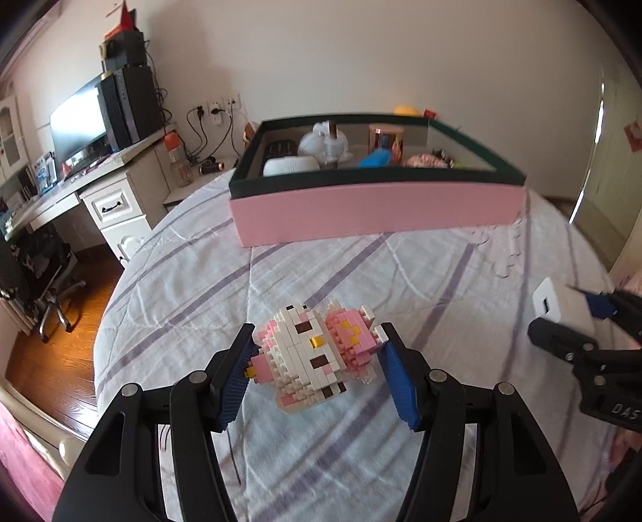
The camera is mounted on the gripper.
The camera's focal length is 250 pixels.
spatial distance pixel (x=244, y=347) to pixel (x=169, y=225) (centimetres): 20.7
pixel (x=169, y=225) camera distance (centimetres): 23.6
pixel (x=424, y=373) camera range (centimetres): 7.6
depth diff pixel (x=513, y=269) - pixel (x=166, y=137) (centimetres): -65.8
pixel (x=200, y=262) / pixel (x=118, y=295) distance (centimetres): 8.8
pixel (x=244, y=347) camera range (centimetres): 9.5
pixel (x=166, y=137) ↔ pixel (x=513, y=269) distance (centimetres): 117.3
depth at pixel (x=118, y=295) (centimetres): 16.7
